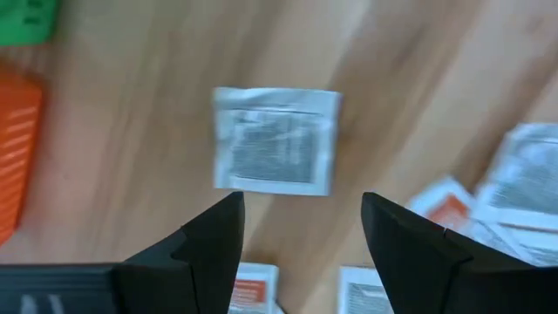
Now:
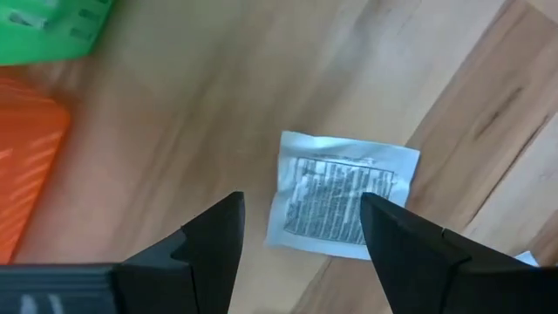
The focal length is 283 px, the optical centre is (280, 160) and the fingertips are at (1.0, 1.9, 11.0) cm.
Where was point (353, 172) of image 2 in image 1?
[282, 117]
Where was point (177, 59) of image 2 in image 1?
[123, 35]
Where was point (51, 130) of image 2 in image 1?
[25, 104]
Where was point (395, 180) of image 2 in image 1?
[322, 120]
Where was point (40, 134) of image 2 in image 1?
[16, 108]
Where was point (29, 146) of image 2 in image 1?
[7, 117]
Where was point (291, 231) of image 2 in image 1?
[236, 174]
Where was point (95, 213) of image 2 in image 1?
[77, 173]
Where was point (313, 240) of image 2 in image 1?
[257, 181]
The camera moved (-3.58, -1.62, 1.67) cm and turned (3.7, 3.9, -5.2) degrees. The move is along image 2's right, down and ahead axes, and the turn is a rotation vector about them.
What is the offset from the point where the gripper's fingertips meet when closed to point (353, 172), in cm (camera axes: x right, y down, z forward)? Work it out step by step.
Match in image 1: (282, 117)
Lens distortion: small
With the camera's turn undone = (282, 117) rotated by (-3.7, -3.9, 5.2) degrees = (266, 135)
Shift in x = 266 - 353 = -87 px
Pixels from centre = 266 - 280 = -14 px
Depth = (focal length · move right - pixels from centre · move ahead) / shift = (283 · (-3.58) - (-14) · 1.67) / (-87) = (-1013.14 - (-23.38)) / (-87) = -989.76 / (-87) = 11.4 cm
Right of the camera = (x - centre x) · depth / focal length = (353 - 280) · 11.4 / 283 = 2.9 cm
Down from the camera = (y - centre y) · depth / focal length = (172 - 160) · 11.4 / 283 = 0.5 cm
From the fingertips = (right, down, depth) - fingertips = (2.9, 0.5, 11.4) - (1.0, 1.9, 11.0) = (1.9, -1.4, 0.4) cm
If I closed now, would that point be between the fingertips? maybe
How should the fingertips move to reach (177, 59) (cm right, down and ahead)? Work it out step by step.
Match in image 1: (123, 35)
Lens distortion: small
With the camera's turn undone = (123, 35) rotated by (-3.7, -3.9, 5.2) degrees = (113, 37)
Shift in x = 113 - 177 = -64 px
Pixels from centre = 113 - 280 = -167 px
Depth = (focal length · move right - pixels from centre · move ahead) / shift = (283 · (-3.58) - (-167) · 1.67) / (-64) = (-1013.14 - (-278.89)) / (-64) = -734.25 / (-64) = 11.5 cm
Right of the camera = (x - centre x) · depth / focal length = (177 - 280) · 11.5 / 283 = -4.2 cm
Down from the camera = (y - centre y) · depth / focal length = (59 - 160) · 11.5 / 283 = -4.1 cm
From the fingertips = (right, down, depth) - fingertips = (-4.2, -4.1, 11.5) - (1.0, 1.9, 11.0) = (-5.2, -6.0, 0.5) cm
If I closed now, would that point be between the fingertips? no
